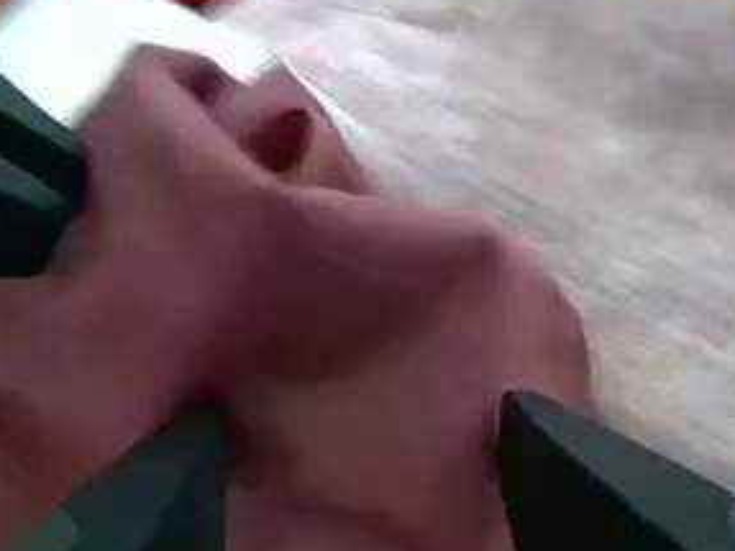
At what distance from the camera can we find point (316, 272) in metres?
0.112

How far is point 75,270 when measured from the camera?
0.372ft

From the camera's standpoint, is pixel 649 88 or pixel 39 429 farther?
pixel 649 88

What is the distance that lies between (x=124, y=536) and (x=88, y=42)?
0.131 m

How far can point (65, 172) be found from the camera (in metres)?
0.109

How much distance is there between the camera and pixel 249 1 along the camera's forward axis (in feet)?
0.666

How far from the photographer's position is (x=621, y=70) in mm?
160

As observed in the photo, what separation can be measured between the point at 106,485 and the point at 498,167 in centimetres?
10.7

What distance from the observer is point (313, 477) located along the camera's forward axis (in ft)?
0.377

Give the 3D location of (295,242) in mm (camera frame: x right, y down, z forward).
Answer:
(-10, -4, 110)

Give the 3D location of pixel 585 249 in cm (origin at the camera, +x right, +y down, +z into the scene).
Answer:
(3.8, -0.4, 15.1)

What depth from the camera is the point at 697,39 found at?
15.4 cm

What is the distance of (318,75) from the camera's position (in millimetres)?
178

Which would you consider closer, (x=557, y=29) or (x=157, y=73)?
(x=157, y=73)

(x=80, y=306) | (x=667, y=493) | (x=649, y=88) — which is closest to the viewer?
(x=667, y=493)

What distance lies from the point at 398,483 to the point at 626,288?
57 millimetres

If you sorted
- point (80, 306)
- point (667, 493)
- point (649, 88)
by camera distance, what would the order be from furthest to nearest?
1. point (649, 88)
2. point (80, 306)
3. point (667, 493)

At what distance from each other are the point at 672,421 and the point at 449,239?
0.048 metres

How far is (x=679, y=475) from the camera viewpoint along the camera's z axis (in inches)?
3.20

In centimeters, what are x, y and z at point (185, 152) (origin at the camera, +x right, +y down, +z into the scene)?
(-2.5, -1.7, 11.1)

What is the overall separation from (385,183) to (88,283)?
6.6 centimetres

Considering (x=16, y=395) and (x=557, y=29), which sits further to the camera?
(x=557, y=29)
